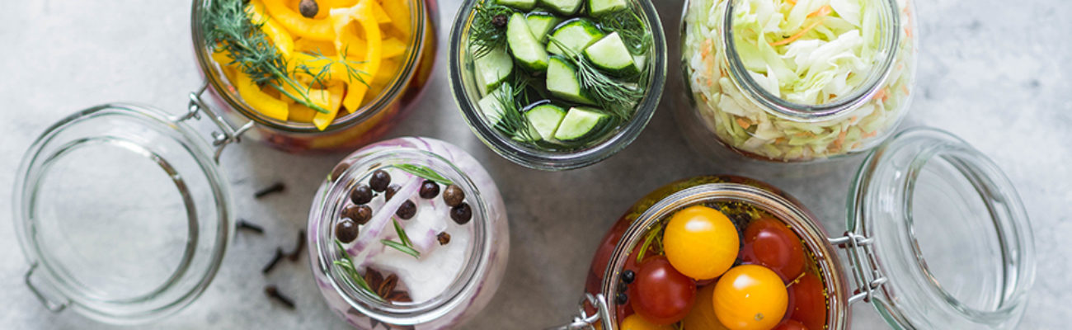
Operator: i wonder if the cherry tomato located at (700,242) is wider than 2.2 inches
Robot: No.
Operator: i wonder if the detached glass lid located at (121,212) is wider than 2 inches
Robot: Yes.
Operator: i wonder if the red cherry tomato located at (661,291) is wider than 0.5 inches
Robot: Yes.
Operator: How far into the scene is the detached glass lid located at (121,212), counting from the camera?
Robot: 38.6 centimeters.
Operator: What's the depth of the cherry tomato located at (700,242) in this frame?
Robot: 30.6 centimeters.
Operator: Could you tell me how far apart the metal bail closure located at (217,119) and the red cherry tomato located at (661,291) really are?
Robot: 19.8 centimeters.
